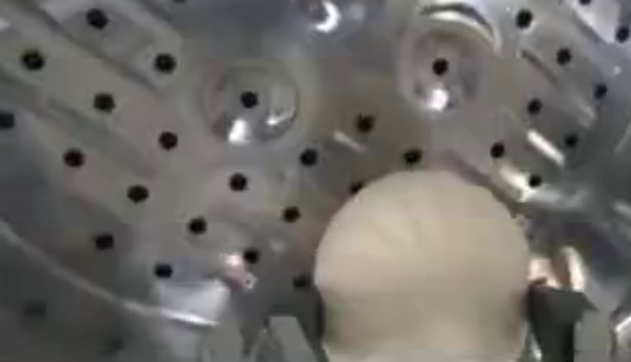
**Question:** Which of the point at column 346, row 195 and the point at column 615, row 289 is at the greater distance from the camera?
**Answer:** The point at column 346, row 195.

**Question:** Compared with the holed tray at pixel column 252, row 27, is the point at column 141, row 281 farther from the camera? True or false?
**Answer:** True.

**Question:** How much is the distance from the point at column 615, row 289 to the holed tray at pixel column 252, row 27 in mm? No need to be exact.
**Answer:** ~158 mm.

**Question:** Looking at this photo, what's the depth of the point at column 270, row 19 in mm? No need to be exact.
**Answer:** ~231 mm.

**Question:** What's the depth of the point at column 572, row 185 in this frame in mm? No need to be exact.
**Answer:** ~273 mm.

